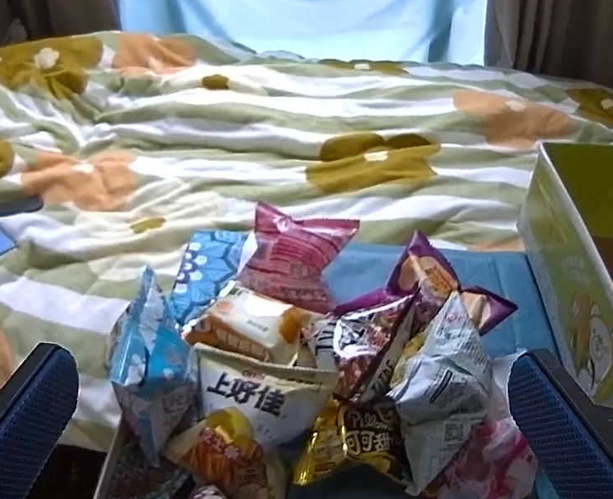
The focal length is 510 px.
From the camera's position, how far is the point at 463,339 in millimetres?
337

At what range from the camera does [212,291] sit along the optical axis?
0.509 m

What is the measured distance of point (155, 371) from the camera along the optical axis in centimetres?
32.6

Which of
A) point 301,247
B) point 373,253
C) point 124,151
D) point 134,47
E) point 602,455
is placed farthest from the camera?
point 134,47

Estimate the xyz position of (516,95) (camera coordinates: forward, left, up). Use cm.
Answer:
(114.0, -51.9, 36.8)

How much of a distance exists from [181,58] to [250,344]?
42.56 inches

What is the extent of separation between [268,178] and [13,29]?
105.8 centimetres

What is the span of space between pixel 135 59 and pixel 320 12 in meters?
0.606

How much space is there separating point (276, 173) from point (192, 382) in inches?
25.62

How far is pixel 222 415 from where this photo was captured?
1.089ft

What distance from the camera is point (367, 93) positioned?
114.8 cm

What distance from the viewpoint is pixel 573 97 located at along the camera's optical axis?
1.229 m

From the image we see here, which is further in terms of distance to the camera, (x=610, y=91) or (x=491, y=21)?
(x=491, y=21)

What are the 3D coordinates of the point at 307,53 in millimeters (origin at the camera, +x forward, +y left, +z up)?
(1541, -4, 620)

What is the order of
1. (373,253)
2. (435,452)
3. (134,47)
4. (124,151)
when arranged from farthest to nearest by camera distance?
1. (134,47)
2. (124,151)
3. (373,253)
4. (435,452)

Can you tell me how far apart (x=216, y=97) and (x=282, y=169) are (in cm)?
27.5

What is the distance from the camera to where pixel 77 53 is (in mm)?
1129

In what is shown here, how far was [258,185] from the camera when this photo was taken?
93.2 centimetres

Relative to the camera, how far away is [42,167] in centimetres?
91.6

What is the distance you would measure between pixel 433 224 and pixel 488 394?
1.717ft

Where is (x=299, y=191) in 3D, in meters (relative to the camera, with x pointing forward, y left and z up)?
(0.913, 0.012, 0.104)

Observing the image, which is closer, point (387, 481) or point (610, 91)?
point (387, 481)

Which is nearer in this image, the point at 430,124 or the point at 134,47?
the point at 430,124
